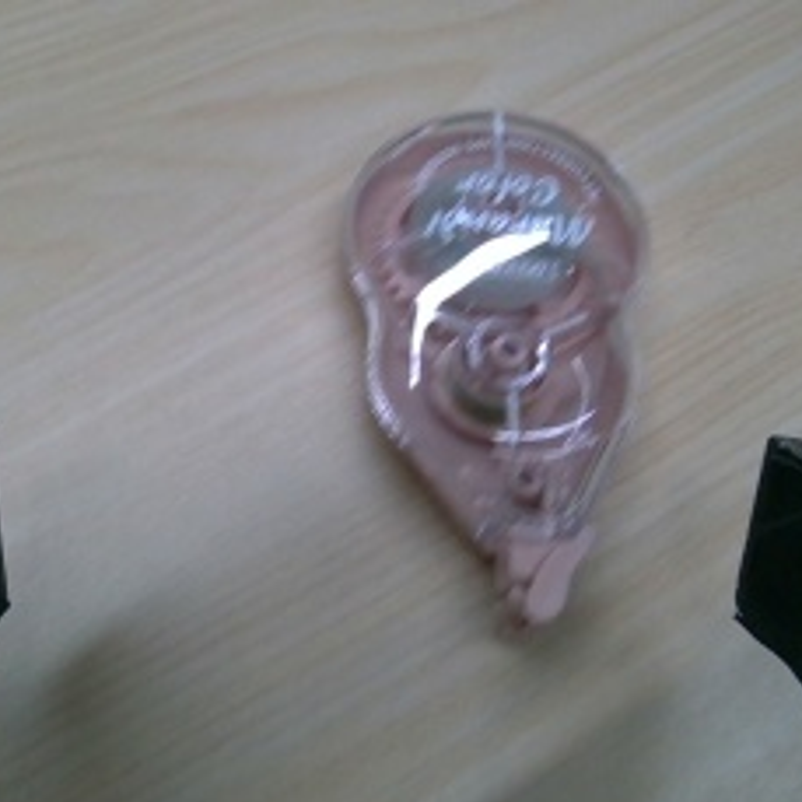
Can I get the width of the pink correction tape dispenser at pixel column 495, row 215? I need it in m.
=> 0.041 m
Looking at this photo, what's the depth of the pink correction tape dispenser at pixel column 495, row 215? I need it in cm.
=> 12.7 cm
